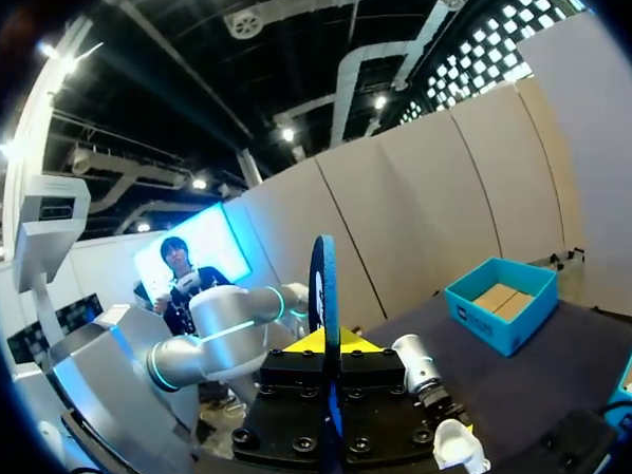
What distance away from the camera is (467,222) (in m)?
1.781

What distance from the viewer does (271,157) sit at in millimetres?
5449

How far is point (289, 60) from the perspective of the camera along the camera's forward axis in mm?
3161

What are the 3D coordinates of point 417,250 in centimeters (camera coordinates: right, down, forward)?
(96.9, 12.6, 196.1)

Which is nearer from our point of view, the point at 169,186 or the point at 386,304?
the point at 386,304

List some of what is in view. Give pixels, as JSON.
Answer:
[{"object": "insole", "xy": [324, 283]}]

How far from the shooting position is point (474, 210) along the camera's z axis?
5.705 feet

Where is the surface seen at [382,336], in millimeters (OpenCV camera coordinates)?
(295, 451, 905)

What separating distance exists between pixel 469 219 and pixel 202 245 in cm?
243.3

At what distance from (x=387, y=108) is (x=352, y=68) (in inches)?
62.48

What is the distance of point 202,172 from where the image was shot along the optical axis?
4.970m

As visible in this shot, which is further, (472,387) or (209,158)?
(209,158)

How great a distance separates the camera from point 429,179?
183.1cm

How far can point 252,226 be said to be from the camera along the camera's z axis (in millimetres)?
2097

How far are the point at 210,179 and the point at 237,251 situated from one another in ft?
14.410

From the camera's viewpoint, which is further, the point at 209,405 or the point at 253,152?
the point at 253,152

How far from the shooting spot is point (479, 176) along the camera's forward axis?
5.459 feet

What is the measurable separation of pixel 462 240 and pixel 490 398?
6.029 feet
